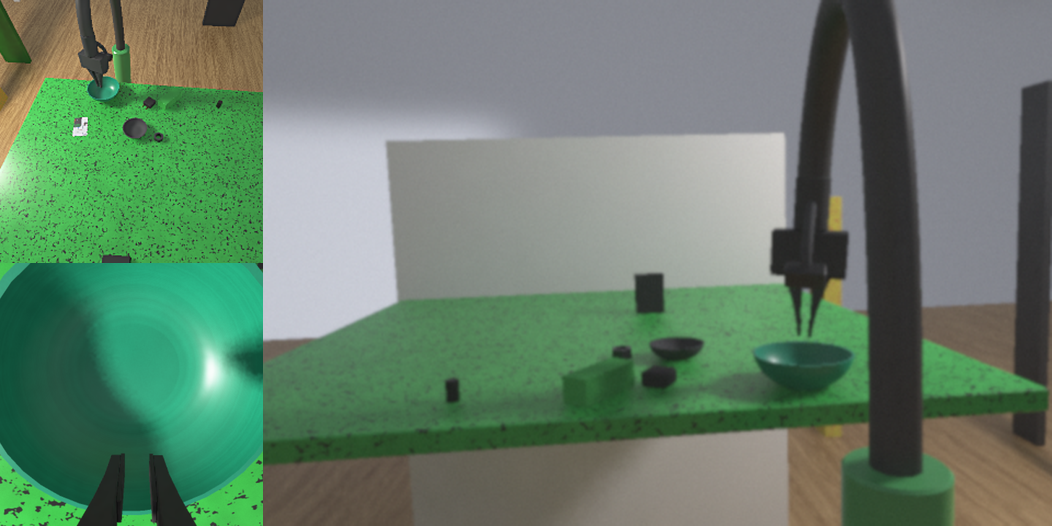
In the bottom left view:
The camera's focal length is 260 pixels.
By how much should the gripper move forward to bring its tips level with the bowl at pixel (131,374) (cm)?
5.8 cm from the fingertips.
